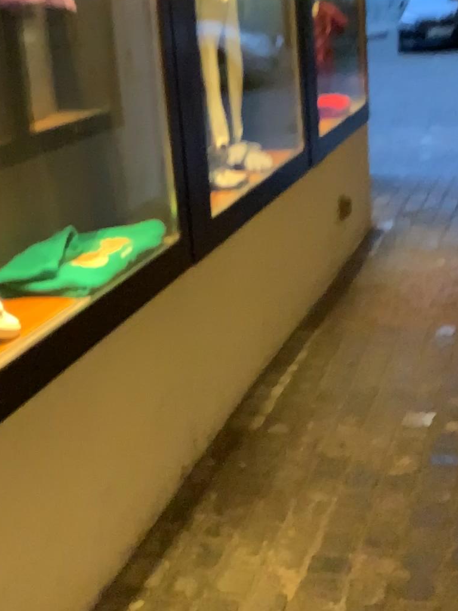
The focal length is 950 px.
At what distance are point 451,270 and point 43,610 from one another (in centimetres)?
291

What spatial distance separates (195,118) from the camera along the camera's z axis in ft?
8.46

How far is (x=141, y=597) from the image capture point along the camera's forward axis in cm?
222

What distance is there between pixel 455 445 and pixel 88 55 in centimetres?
150

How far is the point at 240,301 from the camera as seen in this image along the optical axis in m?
3.13

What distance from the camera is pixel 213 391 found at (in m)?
2.91

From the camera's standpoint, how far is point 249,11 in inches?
144

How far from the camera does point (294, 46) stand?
3667 mm

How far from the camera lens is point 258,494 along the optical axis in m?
2.62

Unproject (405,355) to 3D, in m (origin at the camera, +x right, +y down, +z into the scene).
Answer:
(0.65, 0.18, 3.52)

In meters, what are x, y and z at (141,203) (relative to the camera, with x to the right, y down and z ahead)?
(-0.24, -0.28, 2.60)

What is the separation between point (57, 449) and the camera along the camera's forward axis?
6.44 feet

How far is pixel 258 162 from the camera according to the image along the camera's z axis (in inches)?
140

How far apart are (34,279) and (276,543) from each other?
2.84ft

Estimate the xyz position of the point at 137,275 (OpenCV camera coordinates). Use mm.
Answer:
(-227, -76, 2353)
